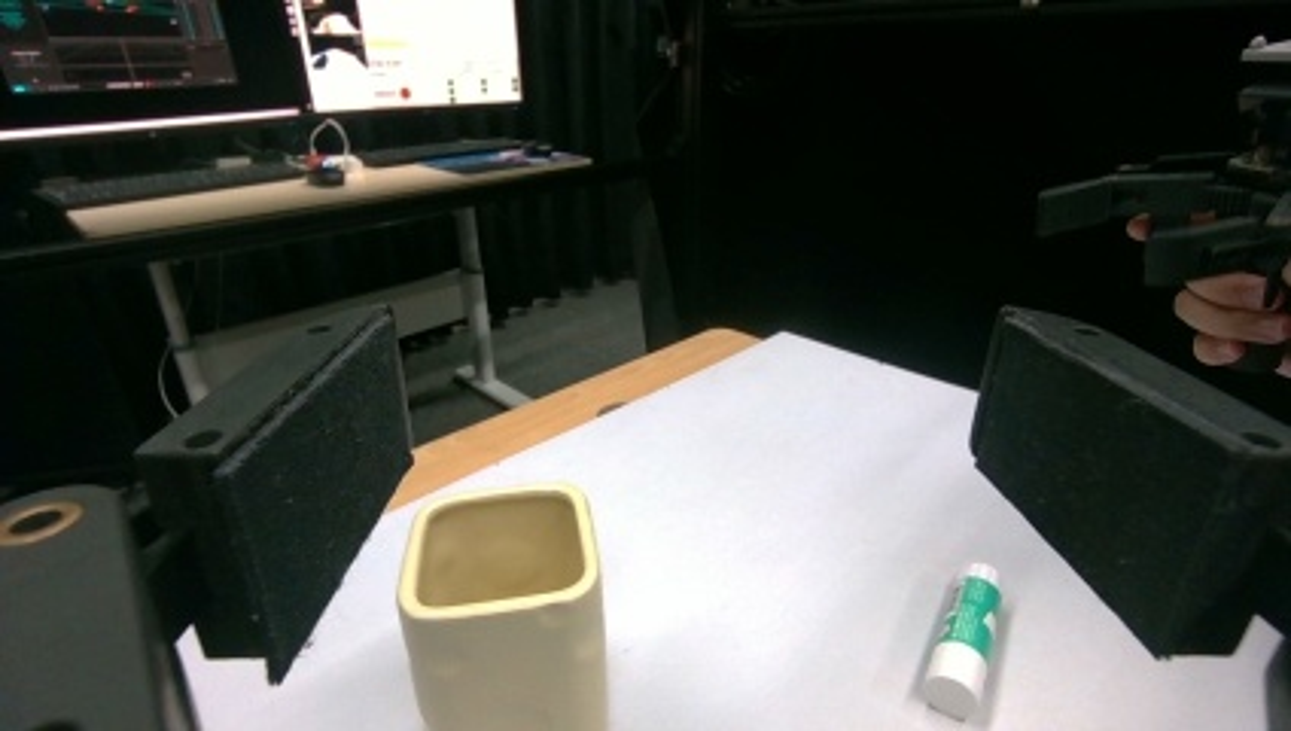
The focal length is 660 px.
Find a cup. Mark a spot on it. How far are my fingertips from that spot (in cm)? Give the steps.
Where the fingertips would meet: pixel (704, 378), depth: about 11.2 cm
Cup: pixel (500, 577), depth: about 33.8 cm
Forward = object depth - fingertip depth = 33.8 - 11.2 = 22.6 cm
Right of the fingertips: about -8.4 cm
Down from the fingertips: about 10.6 cm
Total distance = sqrt(forward^2 + right^2 + down^2) = sqrt(22.6^2 + (-8.4)^2 + 10.6^2) = 26.3 cm
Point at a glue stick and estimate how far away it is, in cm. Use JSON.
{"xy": [966, 638], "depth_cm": 33.9}
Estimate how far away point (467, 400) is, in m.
1.99
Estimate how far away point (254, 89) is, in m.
1.43
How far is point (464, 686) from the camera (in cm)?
26.7
